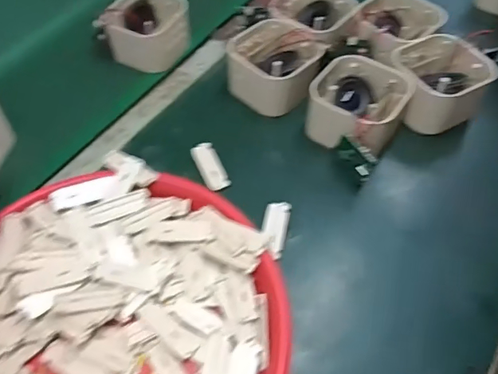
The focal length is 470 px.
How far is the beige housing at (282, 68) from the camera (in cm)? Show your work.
Opposite edges: (291, 22), (248, 107)
True size ≈ 11.1 cm
Apparent size = √((291 - 248)² + (107 - 22)²) = 95 px
Depth = focal length × true size / apparent size = 470 × 11.1 / 95 = 54.9 cm
